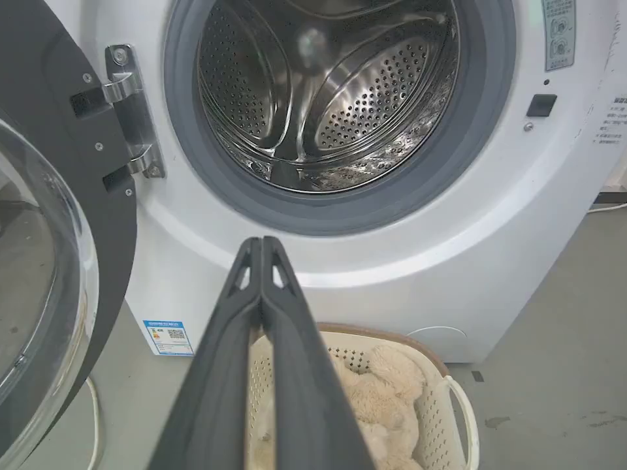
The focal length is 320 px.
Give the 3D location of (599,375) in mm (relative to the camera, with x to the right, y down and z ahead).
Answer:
(529, 261, 641)

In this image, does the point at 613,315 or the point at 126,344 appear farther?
the point at 613,315

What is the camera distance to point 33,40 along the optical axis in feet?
0.630

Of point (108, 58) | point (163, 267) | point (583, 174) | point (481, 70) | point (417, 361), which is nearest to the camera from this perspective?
point (108, 58)

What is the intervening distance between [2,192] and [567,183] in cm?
52.3

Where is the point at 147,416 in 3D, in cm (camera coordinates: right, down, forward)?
(-29.0, 32.0, 52.7)

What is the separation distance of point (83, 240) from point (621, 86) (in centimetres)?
47.5

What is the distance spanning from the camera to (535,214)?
1.297 ft

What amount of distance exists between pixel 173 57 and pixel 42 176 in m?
0.176

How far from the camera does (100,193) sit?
275mm

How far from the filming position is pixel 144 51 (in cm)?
28.0

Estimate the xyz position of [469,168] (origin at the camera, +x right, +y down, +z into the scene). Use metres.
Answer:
(0.174, -0.076, 0.381)

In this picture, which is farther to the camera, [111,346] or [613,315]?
[613,315]

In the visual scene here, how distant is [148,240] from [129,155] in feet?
0.456

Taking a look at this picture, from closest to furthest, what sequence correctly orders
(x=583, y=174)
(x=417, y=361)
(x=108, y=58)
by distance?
(x=108, y=58)
(x=583, y=174)
(x=417, y=361)

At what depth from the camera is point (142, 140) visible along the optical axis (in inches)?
12.83

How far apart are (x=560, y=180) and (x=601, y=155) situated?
0.139ft

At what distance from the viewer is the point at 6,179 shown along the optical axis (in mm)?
187

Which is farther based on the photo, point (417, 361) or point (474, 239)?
point (417, 361)

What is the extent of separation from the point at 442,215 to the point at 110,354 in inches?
25.84

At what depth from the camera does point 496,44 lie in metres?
0.294

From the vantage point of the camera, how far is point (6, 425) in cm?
20.8

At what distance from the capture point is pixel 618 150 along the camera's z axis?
1.143 ft
